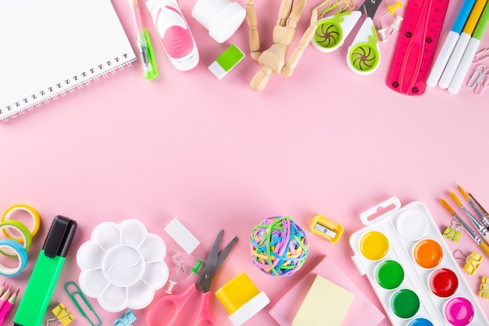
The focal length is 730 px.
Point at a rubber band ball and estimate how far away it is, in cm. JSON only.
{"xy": [279, 246], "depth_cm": 60.9}
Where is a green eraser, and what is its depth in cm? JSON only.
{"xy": [226, 62], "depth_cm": 65.8}
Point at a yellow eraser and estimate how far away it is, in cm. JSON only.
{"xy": [237, 292], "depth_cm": 63.9}
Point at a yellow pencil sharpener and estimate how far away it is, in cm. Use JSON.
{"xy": [326, 228], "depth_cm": 65.6}
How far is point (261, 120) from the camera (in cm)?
66.6
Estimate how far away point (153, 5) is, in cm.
65.1
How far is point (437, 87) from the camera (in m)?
0.678
